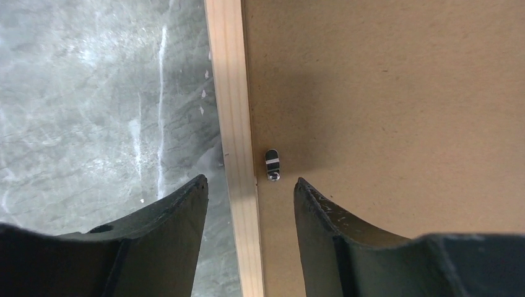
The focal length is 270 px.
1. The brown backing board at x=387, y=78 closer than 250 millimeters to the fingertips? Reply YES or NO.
YES.
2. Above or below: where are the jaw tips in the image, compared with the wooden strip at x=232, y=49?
Below.
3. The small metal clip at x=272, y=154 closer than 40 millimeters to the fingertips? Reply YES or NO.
YES.
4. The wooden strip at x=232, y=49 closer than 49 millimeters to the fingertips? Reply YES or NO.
NO.
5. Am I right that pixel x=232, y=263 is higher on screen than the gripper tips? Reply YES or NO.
NO.
